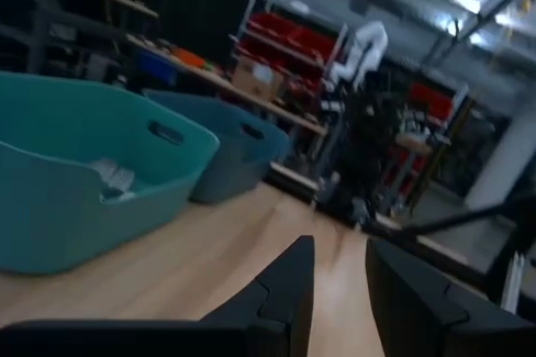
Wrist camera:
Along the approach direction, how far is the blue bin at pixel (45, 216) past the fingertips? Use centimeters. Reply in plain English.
The blue bin at pixel (45, 216): 15.0 cm.
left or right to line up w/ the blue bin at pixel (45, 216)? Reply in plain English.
Looks like left.
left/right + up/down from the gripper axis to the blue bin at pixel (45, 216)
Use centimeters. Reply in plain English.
You'd move 21.5 cm left and 5.2 cm down.
